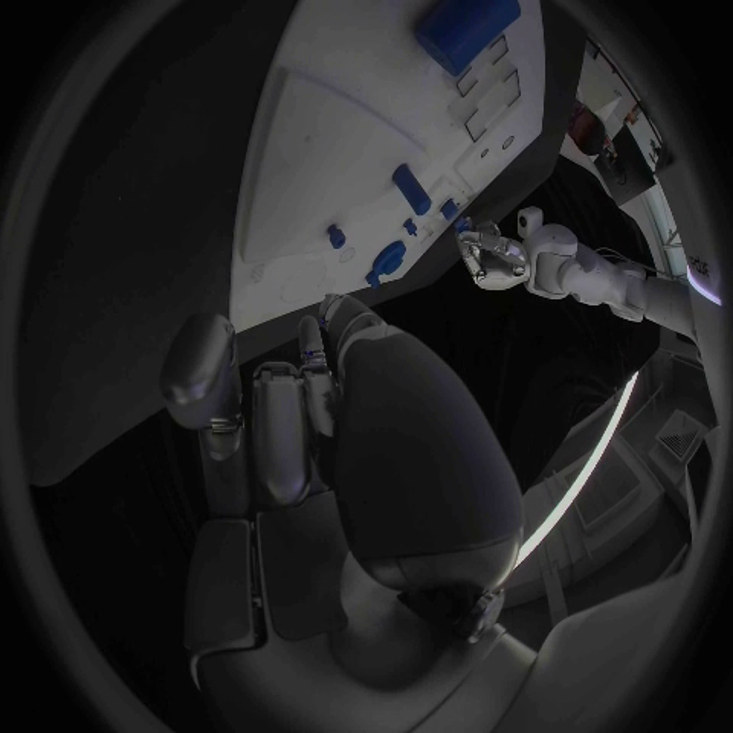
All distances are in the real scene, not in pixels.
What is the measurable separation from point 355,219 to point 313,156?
78 mm

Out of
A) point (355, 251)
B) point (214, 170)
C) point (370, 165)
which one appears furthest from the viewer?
point (355, 251)

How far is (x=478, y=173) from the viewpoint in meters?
0.215

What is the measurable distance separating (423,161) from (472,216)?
331 millimetres

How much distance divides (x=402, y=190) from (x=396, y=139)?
0.117ft

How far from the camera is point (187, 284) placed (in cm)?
12.3

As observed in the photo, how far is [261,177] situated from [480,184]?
333 millimetres

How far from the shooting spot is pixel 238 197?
102 mm

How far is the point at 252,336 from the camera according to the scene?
0.263 m

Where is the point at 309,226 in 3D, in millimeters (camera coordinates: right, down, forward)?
(-41, -87, 142)

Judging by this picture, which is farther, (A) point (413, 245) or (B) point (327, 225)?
(A) point (413, 245)

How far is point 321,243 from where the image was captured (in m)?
0.169

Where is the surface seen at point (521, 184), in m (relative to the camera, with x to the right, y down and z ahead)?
(0.406, -0.373, 0.348)

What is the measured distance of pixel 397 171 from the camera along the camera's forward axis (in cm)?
14.0

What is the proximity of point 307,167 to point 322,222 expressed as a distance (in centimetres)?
4.9

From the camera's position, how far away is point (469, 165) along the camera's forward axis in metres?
0.190

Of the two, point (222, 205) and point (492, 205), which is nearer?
point (222, 205)

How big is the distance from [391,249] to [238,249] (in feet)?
0.720

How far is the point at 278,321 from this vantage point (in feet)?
0.917

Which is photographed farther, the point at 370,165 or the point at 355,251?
the point at 355,251

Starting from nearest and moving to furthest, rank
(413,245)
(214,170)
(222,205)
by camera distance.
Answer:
(214,170)
(222,205)
(413,245)

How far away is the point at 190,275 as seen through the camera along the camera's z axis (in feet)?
0.393

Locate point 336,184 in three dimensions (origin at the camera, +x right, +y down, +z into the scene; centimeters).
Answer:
(-1.8, -10.4, 12.3)
